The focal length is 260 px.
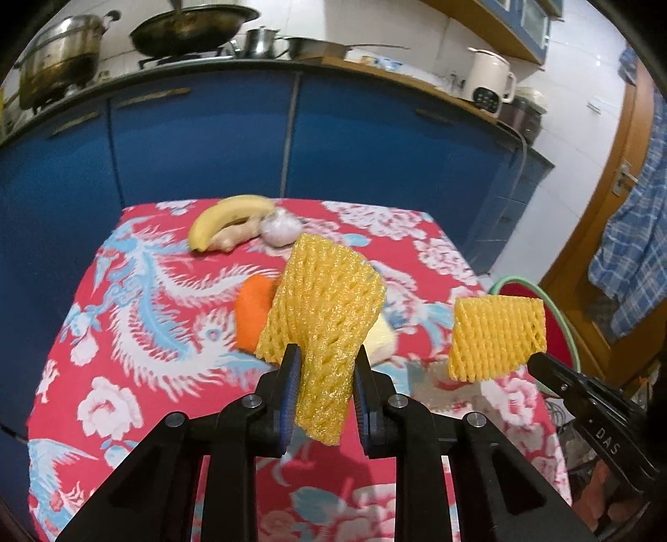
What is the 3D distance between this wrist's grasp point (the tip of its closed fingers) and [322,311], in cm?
3.3

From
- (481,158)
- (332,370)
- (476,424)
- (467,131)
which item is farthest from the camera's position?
(481,158)

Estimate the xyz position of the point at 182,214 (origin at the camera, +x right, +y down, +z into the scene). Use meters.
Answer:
(-0.230, -0.112, 0.350)

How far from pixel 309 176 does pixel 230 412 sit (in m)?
0.574

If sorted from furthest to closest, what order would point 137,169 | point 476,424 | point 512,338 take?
point 137,169
point 512,338
point 476,424

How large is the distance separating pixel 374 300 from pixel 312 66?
1.629 feet

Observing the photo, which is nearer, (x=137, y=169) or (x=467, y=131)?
(x=137, y=169)

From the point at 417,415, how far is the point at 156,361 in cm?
21.8

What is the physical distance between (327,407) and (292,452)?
0.340ft

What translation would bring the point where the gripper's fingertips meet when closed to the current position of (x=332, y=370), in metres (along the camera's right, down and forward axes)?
(0.002, -0.002, -0.036)

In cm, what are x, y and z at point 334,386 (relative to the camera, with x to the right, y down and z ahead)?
(0.2, 3.9, 9.3)

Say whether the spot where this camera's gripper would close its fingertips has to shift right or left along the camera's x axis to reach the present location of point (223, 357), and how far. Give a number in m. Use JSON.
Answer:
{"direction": "left", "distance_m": 0.091}

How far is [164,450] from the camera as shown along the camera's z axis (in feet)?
0.151

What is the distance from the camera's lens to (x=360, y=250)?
0.348 m

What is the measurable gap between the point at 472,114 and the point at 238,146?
652mm

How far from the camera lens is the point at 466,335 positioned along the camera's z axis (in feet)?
0.495

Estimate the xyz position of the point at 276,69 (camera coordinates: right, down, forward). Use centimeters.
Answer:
(-9.7, -41.0, 35.3)

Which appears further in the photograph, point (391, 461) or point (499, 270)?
point (499, 270)

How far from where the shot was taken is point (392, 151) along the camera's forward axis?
0.577 m

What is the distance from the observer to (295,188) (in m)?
0.571

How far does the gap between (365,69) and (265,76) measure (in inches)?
7.93

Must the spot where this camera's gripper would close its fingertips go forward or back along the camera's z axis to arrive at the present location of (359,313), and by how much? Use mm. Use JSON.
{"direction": "back", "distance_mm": 25}

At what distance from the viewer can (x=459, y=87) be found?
34.75 inches

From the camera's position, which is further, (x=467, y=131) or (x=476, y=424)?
(x=467, y=131)

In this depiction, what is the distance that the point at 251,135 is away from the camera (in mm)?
441

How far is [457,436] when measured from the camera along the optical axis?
2.37 inches

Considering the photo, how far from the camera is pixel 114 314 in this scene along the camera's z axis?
205 millimetres
